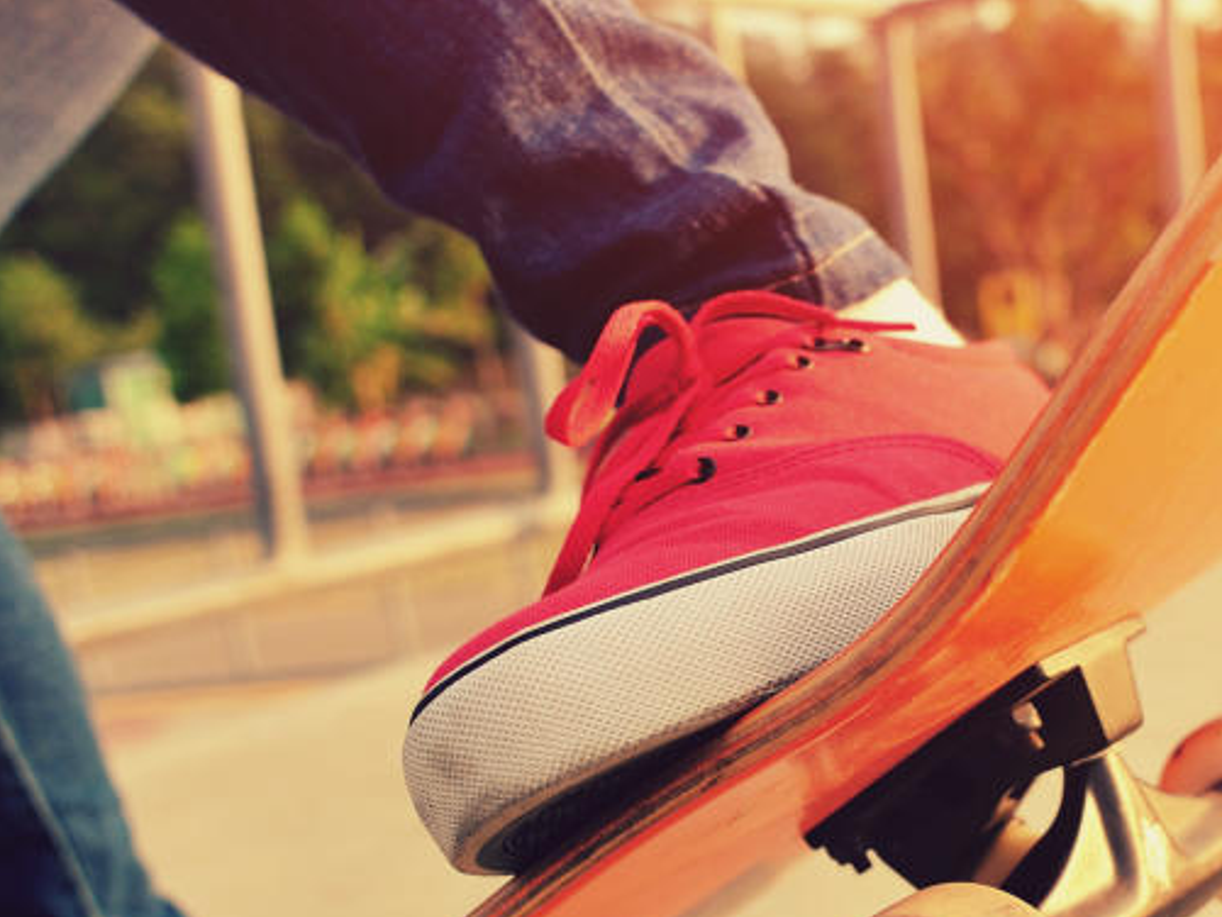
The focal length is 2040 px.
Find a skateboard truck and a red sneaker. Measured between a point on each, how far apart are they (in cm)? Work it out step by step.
Skateboard truck: pixel (1052, 896), depth ≈ 59.2 cm
Red sneaker: pixel (708, 547), depth ≈ 55.6 cm
Gap across the image ≈ 13.9 cm
Depth gap = 59.2 - 55.6 = 3.6 cm
Distance = √(gap across the image² + depth gap²) = √(13.9² + 3.6²) = 14.4 cm
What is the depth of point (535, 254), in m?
0.618
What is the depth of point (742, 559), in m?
0.551
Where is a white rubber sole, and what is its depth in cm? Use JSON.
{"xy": [647, 674], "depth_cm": 53.4}
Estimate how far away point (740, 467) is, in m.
0.581
